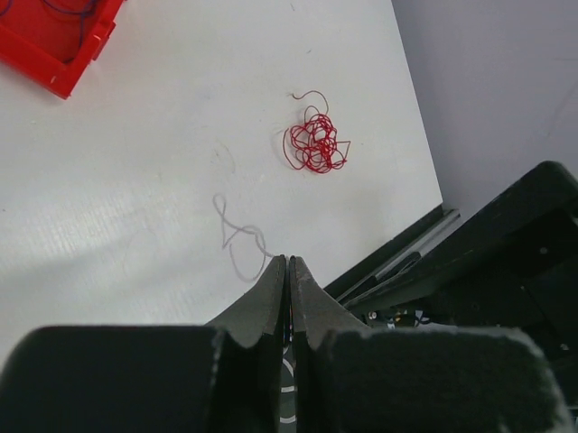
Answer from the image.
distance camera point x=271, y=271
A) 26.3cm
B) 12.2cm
B
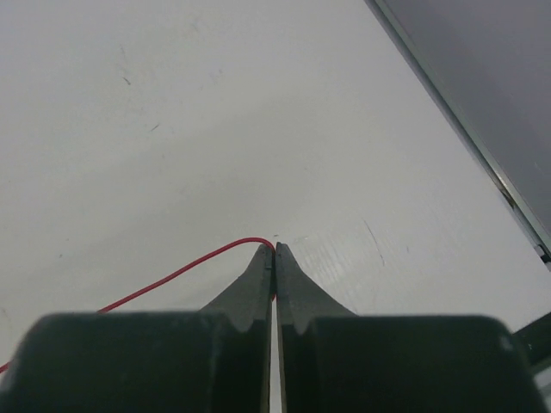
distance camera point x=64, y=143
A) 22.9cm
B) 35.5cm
B
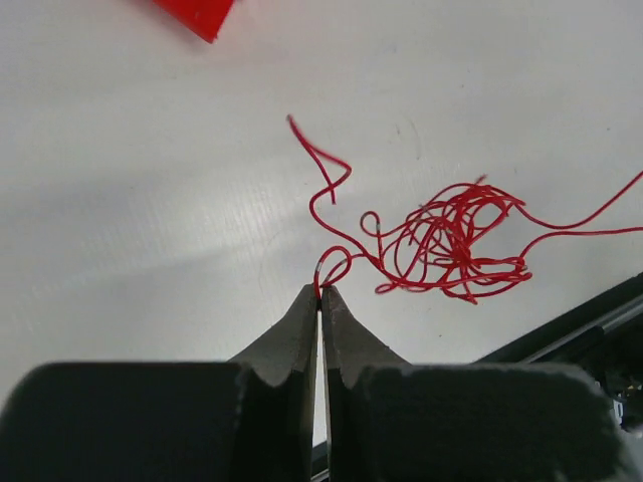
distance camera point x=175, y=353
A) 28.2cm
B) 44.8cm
A
